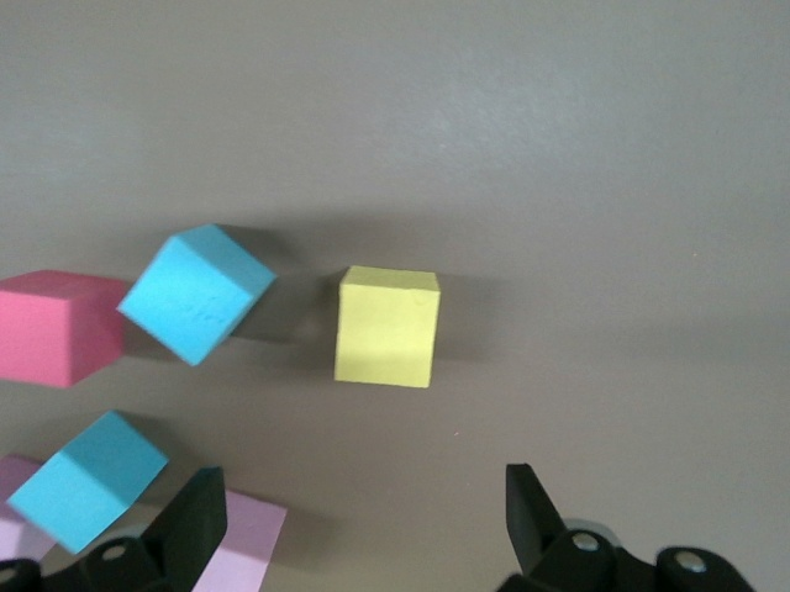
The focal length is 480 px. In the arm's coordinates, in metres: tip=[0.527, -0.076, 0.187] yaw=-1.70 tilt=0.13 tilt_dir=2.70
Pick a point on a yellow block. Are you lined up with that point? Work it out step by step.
Yellow block: at (388, 305)
Going straight down, the gripper lands at: (386, 342)
Error right in the picture ≈ 0.002 m
Error up in the picture ≈ 0.023 m
Picture right, in the arm's axes = (cos(yaw), sin(yaw)) = (cos(-1.70), sin(-1.70)) = (-0.129, -0.992)
Picture up, in the arm's axes = (-sin(yaw), cos(yaw)) = (0.992, -0.129)
Move = error right × picture right + error up × picture up = 0.002 × (-0.129, -0.992) + 0.023 × (0.992, -0.129) = (0.023, -0.005) m
Target = tip + move = (0.527, -0.076) + (0.023, -0.005) = (0.550, -0.081) m
Distance to move = √(0.023² + (-0.005)²) = 0.024 m
Lined up (within 0.02 m)? 0.024 ≥ 0.02, so no
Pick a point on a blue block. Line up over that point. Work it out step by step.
Blue block: at (94, 477)
Going straight down, the gripper lands at: (386, 342)
Error right in the picture ≈ -0.205 m
Error up in the picture ≈ -0.100 m
Picture right, in the arm's axes = (cos(yaw), sin(yaw)) = (cos(-1.70), sin(-1.70)) = (-0.129, -0.992)
Picture up, in the arm's axes = (-sin(yaw), cos(yaw)) = (0.992, -0.129)
Move = error right × picture right + error up × picture up = -0.205 × (-0.129, -0.992) + (-0.100) × (0.992, -0.129) = (-0.073, 0.216) m
Target = tip + move = (0.527, -0.076) + (-0.073, 0.216) = (0.454, 0.140) m
Distance to move = √((-0.073)² + 0.216²) = 0.228 m
Lined up before the move (within 0.02 m)? 0.228 ≥ 0.02, so no
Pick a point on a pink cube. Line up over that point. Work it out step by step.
Pink cube: at (62, 323)
Going straight down, the gripper lands at: (386, 342)
Error right in the picture ≈ -0.201 m
Error up in the picture ≈ 0.013 m
Picture right, in the arm's axes = (cos(yaw), sin(yaw)) = (cos(-1.70), sin(-1.70)) = (-0.129, -0.992)
Picture up, in the arm's axes = (-sin(yaw), cos(yaw)) = (0.992, -0.129)
Move = error right × picture right + error up × picture up = -0.201 × (-0.129, -0.992) + 0.013 × (0.992, -0.129) = (0.039, 0.198) m
Target = tip + move = (0.527, -0.076) + (0.039, 0.198) = (0.566, 0.122) m
Distance to move = √(0.039² + 0.198²) = 0.202 m
Lined up before the move (within 0.02 m)? 0.202 ≥ 0.02, so no
